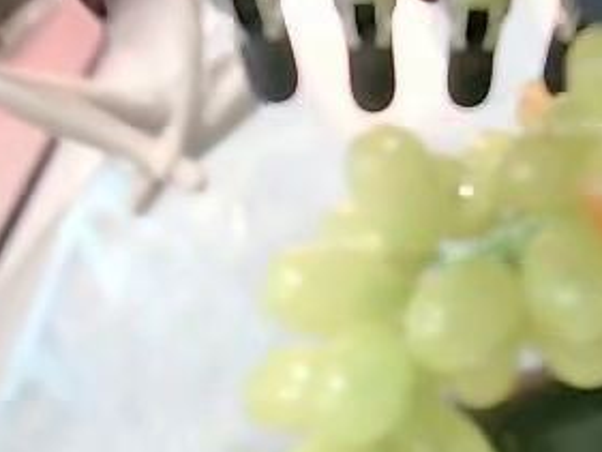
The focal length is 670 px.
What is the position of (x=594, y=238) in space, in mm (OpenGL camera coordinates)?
(59, -2, -128)

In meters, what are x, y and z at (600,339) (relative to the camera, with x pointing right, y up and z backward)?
(0.059, -0.022, -0.123)

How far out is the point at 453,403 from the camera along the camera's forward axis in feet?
0.479

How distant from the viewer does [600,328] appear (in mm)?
118

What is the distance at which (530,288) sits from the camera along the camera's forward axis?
12.7 centimetres

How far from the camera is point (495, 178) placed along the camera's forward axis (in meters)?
0.142

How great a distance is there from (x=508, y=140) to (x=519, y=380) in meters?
0.056

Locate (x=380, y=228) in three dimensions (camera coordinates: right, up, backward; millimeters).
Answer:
(16, 0, -136)

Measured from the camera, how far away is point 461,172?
0.149 meters

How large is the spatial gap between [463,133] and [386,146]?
134mm

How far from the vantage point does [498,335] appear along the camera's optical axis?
0.125 m

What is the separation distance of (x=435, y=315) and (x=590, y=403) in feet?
0.123

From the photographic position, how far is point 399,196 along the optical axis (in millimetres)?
136

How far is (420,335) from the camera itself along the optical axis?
0.402 feet

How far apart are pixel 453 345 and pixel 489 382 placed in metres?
0.022

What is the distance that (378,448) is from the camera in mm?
139
